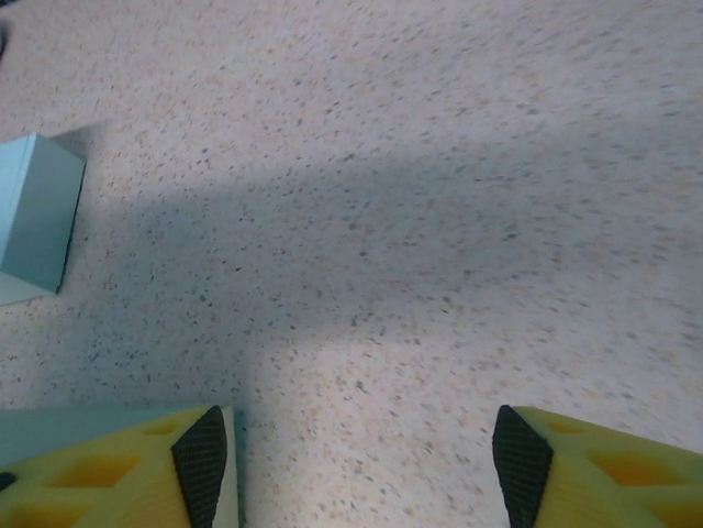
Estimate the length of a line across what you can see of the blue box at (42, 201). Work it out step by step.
True size ≈ 11.1 cm
Edges: (42, 136), (42, 295)
Size in pixels = 295 - 136 = 159 px
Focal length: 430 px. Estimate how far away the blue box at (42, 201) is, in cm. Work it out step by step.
Depth = focal length * true size / size in pixels = 430 * 11.1 / 159 = 30.0 cm
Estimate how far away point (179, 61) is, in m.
0.333
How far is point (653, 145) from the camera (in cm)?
19.6
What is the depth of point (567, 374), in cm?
18.0
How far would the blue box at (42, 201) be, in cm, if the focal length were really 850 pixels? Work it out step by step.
Depth = focal length * true size / size in pixels = 850 * 11.1 / 159 = 59.3 cm
